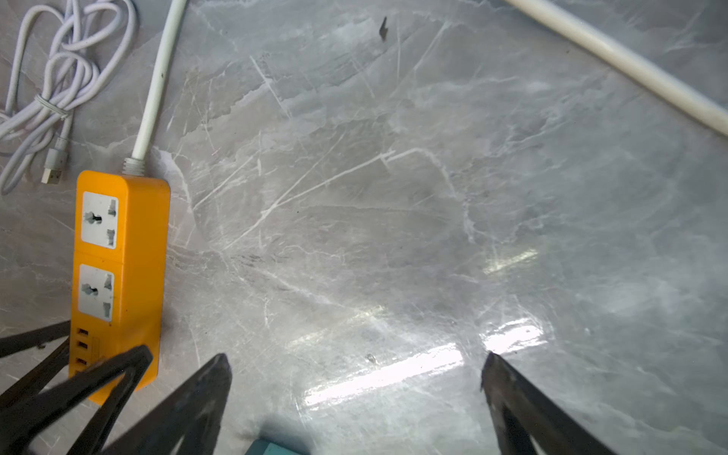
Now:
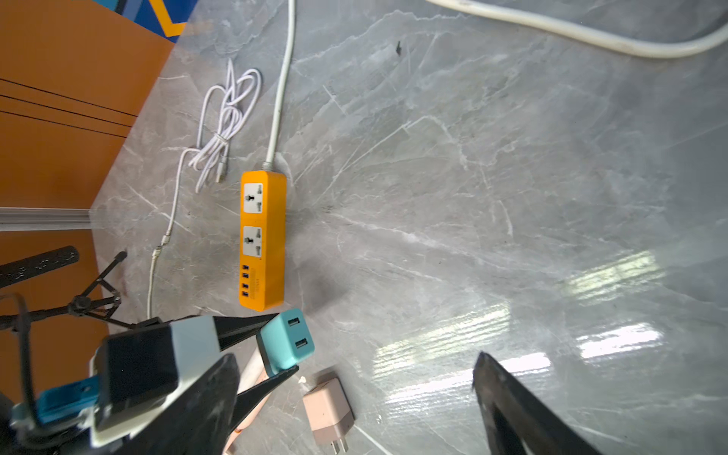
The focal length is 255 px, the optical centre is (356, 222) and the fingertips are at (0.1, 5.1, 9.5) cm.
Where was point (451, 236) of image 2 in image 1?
[441, 333]
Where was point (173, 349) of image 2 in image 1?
out of view
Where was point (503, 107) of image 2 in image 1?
[534, 163]
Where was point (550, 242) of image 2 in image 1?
[574, 362]
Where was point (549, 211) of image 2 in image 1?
[579, 321]
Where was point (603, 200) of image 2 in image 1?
[649, 319]
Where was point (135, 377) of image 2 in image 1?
out of view
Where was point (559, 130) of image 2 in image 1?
[606, 213]
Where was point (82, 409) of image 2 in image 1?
out of view
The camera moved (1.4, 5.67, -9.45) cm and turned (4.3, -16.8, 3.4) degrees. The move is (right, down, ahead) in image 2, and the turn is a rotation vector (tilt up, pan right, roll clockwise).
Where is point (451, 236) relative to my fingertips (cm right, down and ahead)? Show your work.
Same point in image 1: (441, 333)
Lens distortion: small
Corrected for the turn = (441, 333) rotated by (-4.3, 16.8, -3.4) degrees = (551, 369)
Shift in y = 369 - 236 = 133 px
Pixels from centre = 369 - 222 = 147 px
Depth = (focal length * move down - pixels from centre * move ahead) / shift = (255 * 5.67 - 147 * (-9.45)) / 133 = (1445.85 - (-1389.15)) / 133 = 2835 / 133 = 21.3 cm
Right of the camera = (x - centre x) * depth / focal length = (451 - 356) * 21.3 / 255 = 7.9 cm
Down from the camera = (y - centre y) * depth / focal length = (236 - 222) * 21.3 / 255 = 1.2 cm
From the fingertips = (right, down, depth) - fingertips = (7.9, 1.2, 21.3) - (0.1, 5.1, 9.5) = (7.8, -3.9, 11.8) cm
Is that point where the fingertips would close? no
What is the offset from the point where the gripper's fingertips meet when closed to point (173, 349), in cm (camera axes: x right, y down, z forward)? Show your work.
Same point in image 1: out of view, so can't triangulate
Depth by eye: about 13.4 cm
Right of the camera: about -9.6 cm
Down from the camera: about 6.2 cm
From the fingertips = (right, down, depth) - fingertips = (-9.6, 6.2, 13.4) - (0.1, 5.1, 9.5) = (-9.7, 1.1, 3.9) cm
Is that point where the fingertips would close? no
